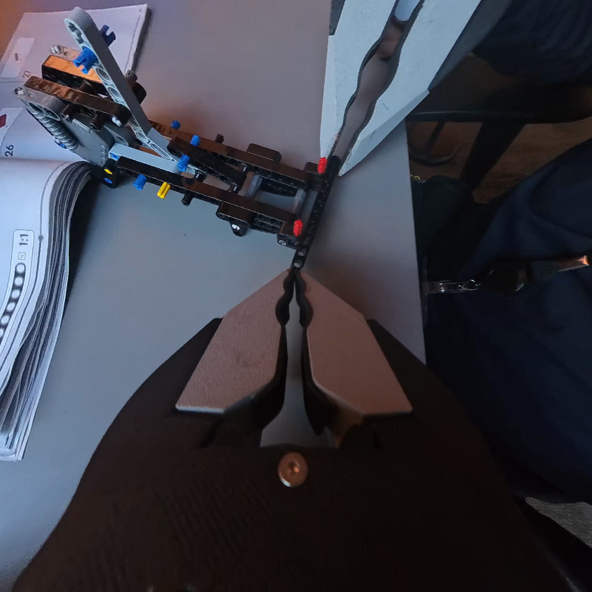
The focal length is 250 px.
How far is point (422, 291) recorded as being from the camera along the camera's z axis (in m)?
0.276

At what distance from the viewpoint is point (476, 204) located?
1.096 feet

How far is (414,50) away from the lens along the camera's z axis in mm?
133

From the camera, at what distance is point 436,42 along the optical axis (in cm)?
13.1

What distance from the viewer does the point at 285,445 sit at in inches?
5.34

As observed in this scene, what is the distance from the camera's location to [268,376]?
73 mm

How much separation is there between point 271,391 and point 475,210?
35.9 centimetres

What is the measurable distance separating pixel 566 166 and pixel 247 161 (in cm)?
27.0

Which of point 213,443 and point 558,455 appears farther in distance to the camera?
point 558,455

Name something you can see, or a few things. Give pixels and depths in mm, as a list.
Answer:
- open instruction booklet (32, 288): 154 mm

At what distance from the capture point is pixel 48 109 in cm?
13.2

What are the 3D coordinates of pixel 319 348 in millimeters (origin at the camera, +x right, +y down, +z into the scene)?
(8, 17, 83)

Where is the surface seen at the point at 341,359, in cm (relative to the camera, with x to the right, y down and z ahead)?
(1.4, 2.0, 7.9)

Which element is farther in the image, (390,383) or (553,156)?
(553,156)

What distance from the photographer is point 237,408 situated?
6.5 cm

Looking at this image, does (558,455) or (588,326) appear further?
(558,455)

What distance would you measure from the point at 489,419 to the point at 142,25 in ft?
1.669

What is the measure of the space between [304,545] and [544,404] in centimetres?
25.8
